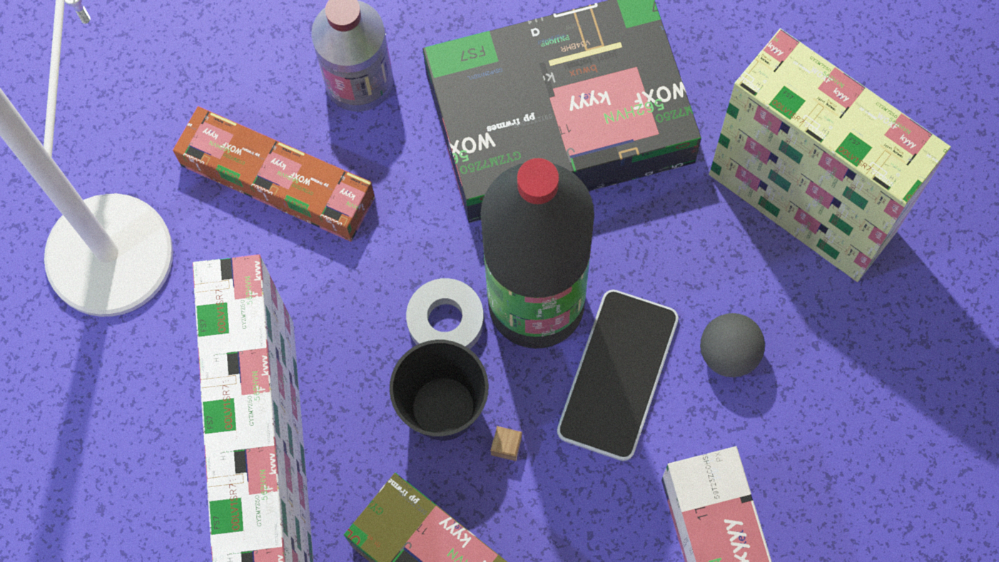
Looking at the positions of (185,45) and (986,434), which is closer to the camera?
(986,434)

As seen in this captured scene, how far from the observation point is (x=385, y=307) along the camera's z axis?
1496 mm

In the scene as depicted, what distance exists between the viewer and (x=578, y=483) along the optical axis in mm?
1443

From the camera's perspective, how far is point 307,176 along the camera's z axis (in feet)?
4.898

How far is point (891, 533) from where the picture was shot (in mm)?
1425

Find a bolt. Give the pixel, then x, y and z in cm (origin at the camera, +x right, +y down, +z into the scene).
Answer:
[79,10], at (-35.2, -22.7, 137.8)

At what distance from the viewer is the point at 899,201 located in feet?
4.279

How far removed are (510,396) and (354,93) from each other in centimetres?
31.4

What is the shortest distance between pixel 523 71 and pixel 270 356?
0.380 m

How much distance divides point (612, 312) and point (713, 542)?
23.8cm

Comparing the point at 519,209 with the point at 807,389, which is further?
the point at 807,389

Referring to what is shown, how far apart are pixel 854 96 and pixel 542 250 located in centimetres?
29.5

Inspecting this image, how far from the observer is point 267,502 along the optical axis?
1246mm

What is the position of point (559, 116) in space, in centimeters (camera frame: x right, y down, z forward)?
(5.4, -14.8, 148.3)

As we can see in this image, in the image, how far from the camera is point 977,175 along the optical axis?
1.524 m

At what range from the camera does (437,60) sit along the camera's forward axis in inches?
59.11

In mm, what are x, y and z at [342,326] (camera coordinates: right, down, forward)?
(-142, 41, 1491)

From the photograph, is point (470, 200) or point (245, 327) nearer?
point (245, 327)
